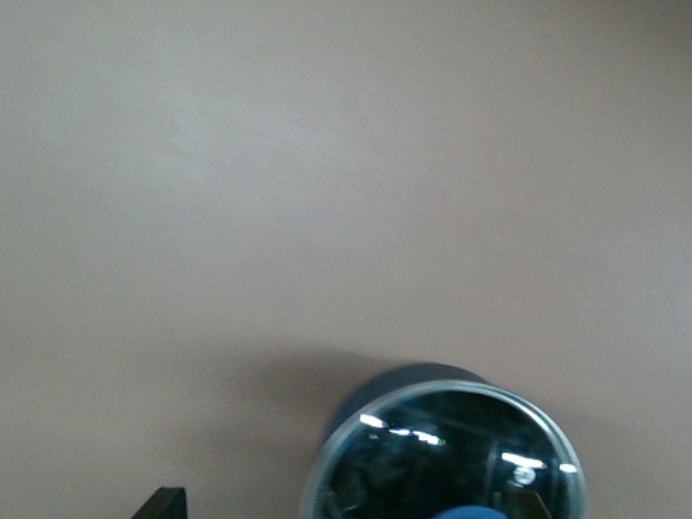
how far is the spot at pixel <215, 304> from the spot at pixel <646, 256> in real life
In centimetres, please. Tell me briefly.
Roughly 32.4 centimetres in a straight line.
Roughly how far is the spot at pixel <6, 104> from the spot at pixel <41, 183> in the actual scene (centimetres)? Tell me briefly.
Estimated: 5.5 centimetres.
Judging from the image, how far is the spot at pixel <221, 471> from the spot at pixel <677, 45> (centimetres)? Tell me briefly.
Approximately 46.3 centimetres.
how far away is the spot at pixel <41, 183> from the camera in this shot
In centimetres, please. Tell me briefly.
Its depth is about 38.3 centimetres.
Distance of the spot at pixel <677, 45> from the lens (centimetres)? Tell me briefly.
Roughly 40.1 centimetres.
